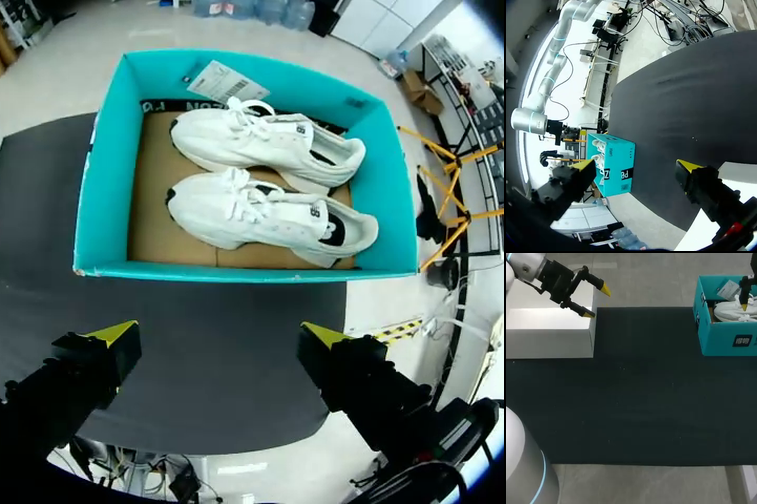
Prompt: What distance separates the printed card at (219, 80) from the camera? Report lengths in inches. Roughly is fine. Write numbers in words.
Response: Ten inches

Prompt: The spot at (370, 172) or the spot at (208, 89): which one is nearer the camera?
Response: The spot at (208, 89)

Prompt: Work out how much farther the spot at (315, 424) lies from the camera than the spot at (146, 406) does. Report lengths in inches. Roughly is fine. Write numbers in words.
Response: Three inches

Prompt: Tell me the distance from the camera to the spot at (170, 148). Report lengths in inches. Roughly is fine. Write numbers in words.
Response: Thirteen inches

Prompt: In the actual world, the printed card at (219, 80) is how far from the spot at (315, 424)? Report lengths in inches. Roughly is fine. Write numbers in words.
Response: Twenty-seven inches

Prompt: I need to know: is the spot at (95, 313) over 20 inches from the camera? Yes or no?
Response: No

